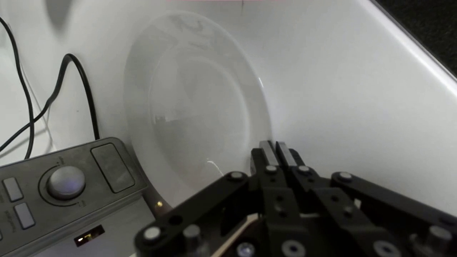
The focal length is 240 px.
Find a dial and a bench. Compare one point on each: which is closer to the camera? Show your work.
Dial: at (66, 183), depth ≈ 23.6 cm
Bench: at (339, 89), depth ≈ 14.7 cm
Compare the depths: 14.7 < 23.6
Closer: bench
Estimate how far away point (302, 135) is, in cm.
16.9
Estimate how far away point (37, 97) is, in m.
0.545
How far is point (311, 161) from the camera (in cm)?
16.9
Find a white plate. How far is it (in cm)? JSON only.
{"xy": [199, 107], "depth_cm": 22.5}
